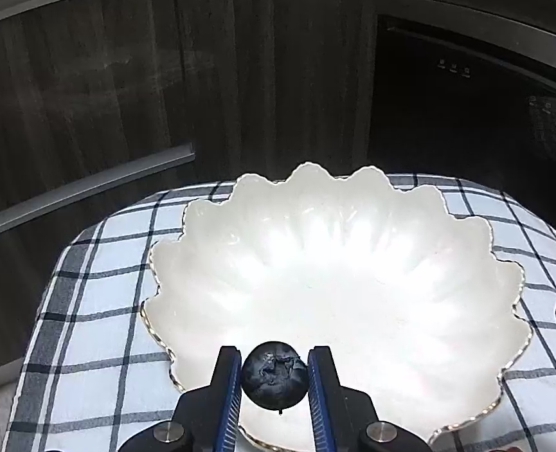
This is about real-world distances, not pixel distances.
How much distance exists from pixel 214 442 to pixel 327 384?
36mm

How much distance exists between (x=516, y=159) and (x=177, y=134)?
0.597 m

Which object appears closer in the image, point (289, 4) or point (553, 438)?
point (553, 438)

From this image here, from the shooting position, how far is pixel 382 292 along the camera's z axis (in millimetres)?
340

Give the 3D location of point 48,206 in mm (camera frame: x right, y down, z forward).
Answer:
(-401, -41, 609)

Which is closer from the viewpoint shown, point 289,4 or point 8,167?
point 8,167

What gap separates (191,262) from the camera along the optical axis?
12.61 inches

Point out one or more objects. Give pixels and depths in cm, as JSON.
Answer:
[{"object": "dark blueberry", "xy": [275, 375], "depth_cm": 11.2}, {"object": "white bowl", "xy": [471, 270], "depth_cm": 31.2}]

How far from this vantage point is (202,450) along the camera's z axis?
0.240 ft

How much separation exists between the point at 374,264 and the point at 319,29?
55.7 cm

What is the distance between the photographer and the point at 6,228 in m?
0.578

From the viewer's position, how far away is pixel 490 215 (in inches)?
16.97

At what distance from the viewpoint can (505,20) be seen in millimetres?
484

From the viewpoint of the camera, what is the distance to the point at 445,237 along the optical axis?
342 millimetres

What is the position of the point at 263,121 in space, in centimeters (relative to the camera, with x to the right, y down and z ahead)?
(-2.8, -21.0, 77.5)

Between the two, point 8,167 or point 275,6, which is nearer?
point 8,167

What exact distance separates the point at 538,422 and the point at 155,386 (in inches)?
11.78

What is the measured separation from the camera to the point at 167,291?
0.922 feet
